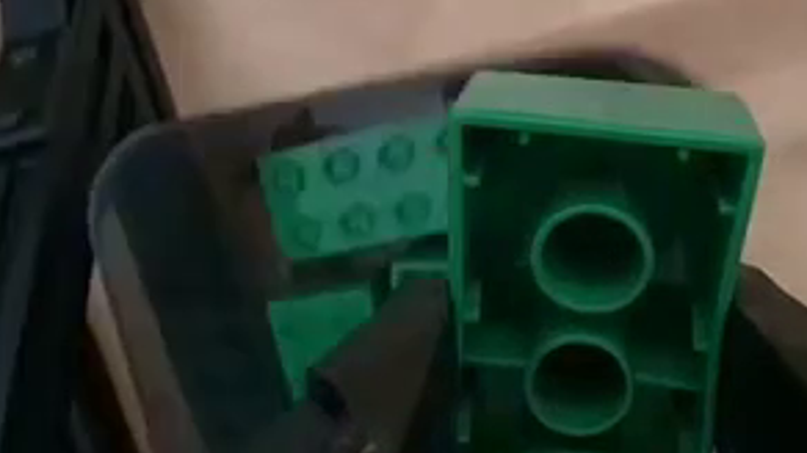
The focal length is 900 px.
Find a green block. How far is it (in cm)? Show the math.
Pixel: (349, 186)
Opposite edges: (348, 136), (371, 247)
Span in pixels = sqrt((371 - 348)^2 + (247 - 136)^2) = 113 px
Real span: about 3.2 cm
Depth = focal length * real span / span in pixels = 900 * 3.2 / 113 = 25.5 cm
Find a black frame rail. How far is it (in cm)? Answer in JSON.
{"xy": [17, 117], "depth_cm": 22.2}
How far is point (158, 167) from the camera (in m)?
0.27
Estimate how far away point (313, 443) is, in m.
0.07
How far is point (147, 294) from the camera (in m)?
0.28
